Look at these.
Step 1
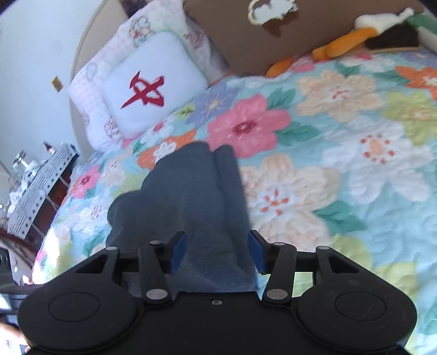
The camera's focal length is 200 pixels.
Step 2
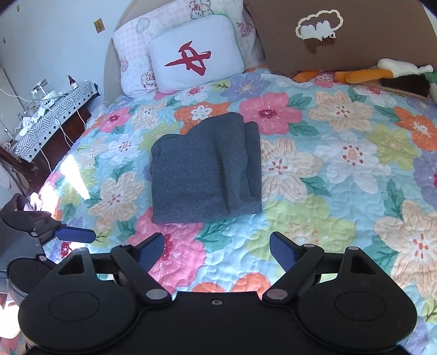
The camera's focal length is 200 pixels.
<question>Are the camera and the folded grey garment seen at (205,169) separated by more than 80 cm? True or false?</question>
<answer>False</answer>
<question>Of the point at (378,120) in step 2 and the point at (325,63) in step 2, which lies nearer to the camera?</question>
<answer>The point at (378,120) in step 2</answer>
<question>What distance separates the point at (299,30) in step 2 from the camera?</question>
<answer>41.3 cm</answer>
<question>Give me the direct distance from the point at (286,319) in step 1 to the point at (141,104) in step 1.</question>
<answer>62.6 cm</answer>
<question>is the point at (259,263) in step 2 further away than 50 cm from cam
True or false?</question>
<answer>False</answer>
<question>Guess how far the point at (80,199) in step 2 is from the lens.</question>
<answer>45.3 cm</answer>
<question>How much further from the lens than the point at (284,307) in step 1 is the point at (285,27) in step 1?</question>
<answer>28.5 cm</answer>
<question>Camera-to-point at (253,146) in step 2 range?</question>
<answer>37.6 cm</answer>
